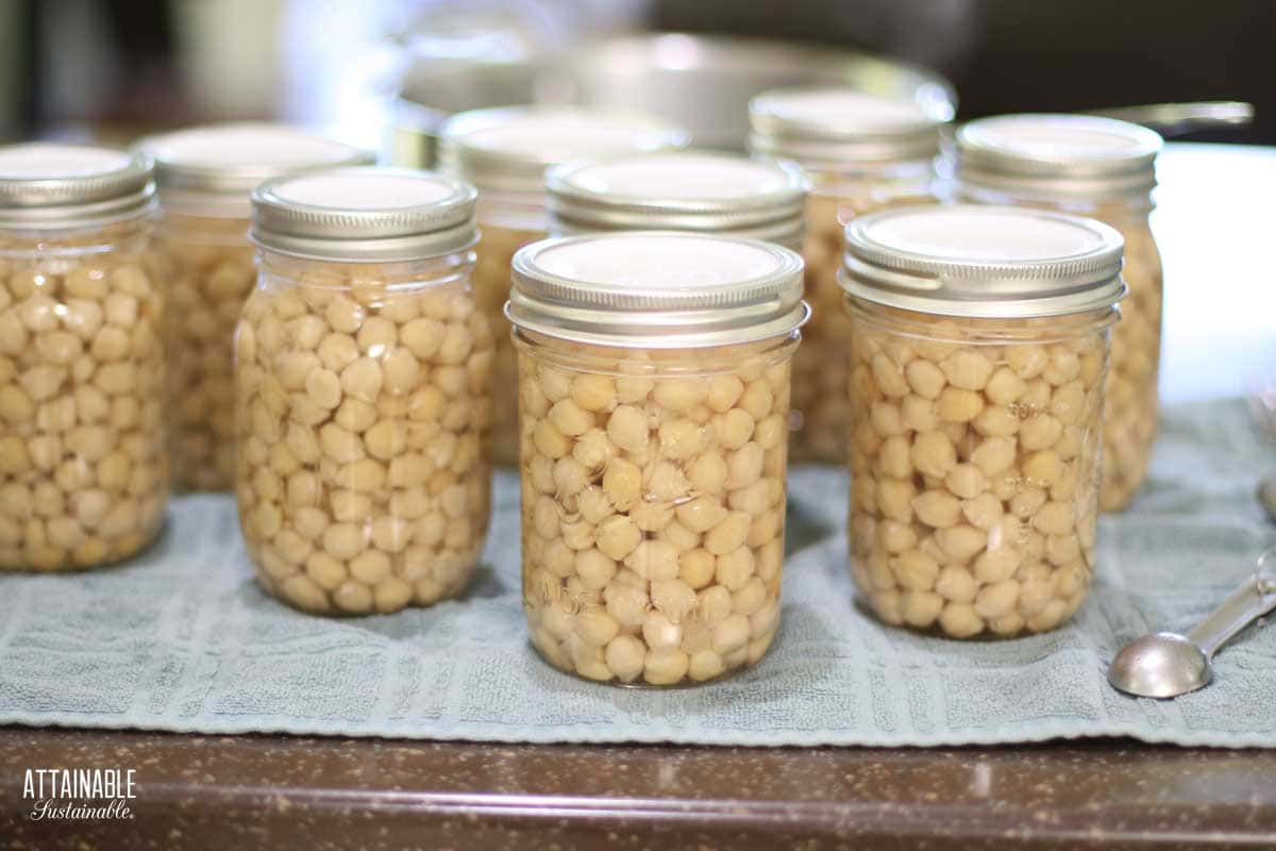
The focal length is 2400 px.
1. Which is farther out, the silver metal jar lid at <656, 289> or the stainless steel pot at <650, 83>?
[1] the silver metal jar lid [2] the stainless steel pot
[2] the stainless steel pot
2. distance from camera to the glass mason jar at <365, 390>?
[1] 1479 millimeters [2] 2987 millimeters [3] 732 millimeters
[3] 732 millimeters
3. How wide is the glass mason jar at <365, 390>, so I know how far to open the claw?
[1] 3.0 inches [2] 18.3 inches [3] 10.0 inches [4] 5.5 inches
[1] 3.0 inches
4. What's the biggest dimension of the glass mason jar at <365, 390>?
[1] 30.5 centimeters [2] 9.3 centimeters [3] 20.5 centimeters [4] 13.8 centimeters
[4] 13.8 centimeters
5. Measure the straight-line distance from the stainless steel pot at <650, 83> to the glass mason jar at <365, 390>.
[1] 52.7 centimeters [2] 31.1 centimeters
[1] 52.7 centimeters
